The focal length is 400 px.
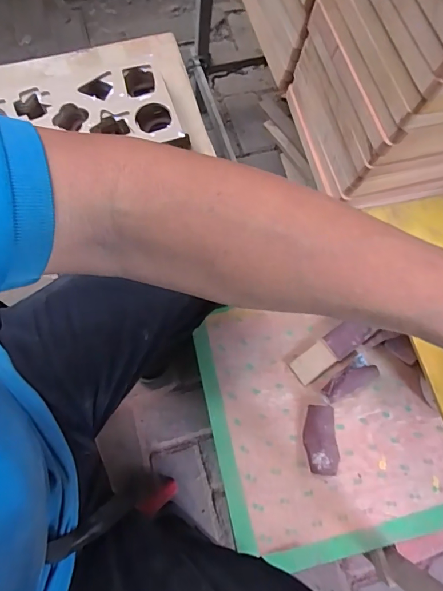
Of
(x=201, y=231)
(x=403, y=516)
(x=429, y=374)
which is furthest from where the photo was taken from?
(x=403, y=516)

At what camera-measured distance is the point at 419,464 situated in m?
0.695

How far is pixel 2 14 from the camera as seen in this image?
1327mm

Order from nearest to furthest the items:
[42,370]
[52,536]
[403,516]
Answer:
[52,536]
[42,370]
[403,516]

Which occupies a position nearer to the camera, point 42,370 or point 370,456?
point 42,370

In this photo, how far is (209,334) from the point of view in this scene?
709 millimetres

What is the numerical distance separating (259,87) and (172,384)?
2.829 ft

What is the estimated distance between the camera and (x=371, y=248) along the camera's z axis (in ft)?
0.662

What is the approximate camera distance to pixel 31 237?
0.586ft

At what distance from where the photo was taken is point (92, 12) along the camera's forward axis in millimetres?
1170

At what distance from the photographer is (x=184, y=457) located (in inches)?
34.45

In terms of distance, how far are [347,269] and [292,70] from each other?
297 mm

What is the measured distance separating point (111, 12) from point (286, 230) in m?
1.354

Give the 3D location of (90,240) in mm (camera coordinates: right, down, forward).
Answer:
(-66, -28, 198)

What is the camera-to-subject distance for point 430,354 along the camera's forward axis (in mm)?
369

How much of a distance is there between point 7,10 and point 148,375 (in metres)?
1.398

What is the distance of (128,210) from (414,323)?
0.151 meters

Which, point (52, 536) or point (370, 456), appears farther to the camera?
point (370, 456)

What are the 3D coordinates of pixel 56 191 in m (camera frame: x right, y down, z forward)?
(-0.076, -0.048, 0.180)

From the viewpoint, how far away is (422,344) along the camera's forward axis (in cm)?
36.8

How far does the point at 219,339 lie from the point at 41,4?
1280 millimetres

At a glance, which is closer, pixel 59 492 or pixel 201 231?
pixel 201 231

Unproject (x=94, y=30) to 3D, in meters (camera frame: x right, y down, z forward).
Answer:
(-0.416, -0.866, 1.222)
